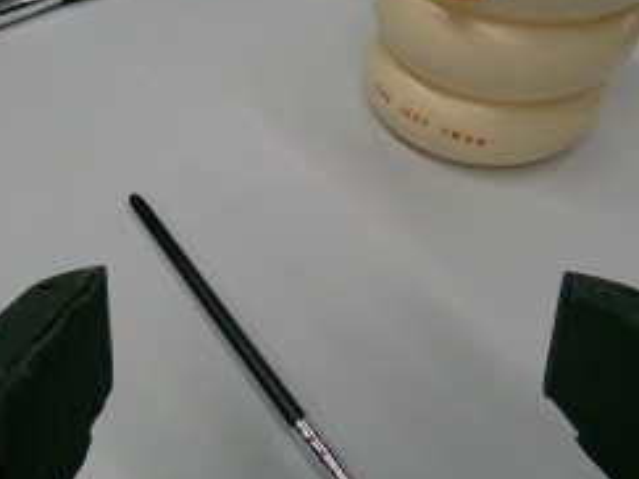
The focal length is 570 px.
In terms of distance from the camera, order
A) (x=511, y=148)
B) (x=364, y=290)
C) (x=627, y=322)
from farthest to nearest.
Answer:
(x=511, y=148)
(x=364, y=290)
(x=627, y=322)

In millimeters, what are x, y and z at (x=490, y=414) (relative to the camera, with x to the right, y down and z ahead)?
(52, 54, 179)

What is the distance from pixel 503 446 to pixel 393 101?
139 mm

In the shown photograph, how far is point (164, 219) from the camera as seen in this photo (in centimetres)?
22.4

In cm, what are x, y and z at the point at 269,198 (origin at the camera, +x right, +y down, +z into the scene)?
(-2.1, -1.7, 23.3)

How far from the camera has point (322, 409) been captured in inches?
6.97

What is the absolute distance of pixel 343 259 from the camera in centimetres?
21.5

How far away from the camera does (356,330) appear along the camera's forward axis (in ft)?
0.64

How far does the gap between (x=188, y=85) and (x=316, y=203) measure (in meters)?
0.10

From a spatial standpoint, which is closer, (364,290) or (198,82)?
(364,290)

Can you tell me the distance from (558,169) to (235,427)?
0.564 ft

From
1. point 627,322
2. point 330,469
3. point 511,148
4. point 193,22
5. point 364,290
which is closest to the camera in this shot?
point 627,322

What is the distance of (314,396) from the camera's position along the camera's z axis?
180mm

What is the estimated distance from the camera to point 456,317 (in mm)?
201

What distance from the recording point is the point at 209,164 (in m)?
0.24

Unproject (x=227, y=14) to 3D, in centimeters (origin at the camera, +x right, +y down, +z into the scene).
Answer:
(-5.2, -12.6, 32.0)

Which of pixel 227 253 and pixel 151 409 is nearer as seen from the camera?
pixel 151 409

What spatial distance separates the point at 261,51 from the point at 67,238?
0.14 m

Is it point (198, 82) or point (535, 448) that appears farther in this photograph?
point (198, 82)

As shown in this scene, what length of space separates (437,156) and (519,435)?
0.12 m

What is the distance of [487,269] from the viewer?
21.5 cm

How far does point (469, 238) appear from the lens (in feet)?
0.73

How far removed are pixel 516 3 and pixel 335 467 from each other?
0.15 meters
